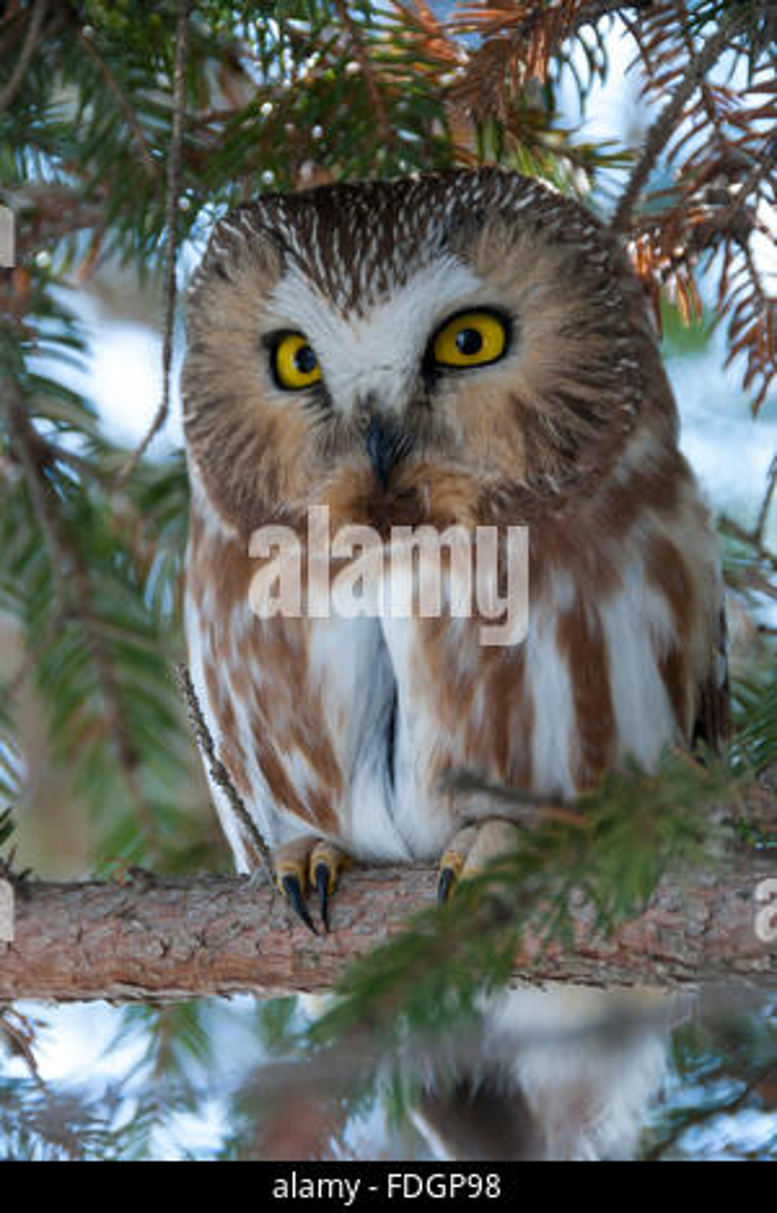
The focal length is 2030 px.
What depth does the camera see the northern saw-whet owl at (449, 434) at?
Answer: 32.8 cm from the camera.
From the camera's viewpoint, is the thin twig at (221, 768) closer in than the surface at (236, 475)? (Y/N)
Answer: Y
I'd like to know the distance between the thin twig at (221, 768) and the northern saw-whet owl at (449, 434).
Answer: Just about 7.5 cm.
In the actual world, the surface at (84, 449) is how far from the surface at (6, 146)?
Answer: That's roughly 5.9 cm.
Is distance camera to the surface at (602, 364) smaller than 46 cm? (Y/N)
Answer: Y
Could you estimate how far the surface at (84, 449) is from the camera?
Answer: Approximately 38.6 cm.
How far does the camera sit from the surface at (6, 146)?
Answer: It's about 36.1 cm away.
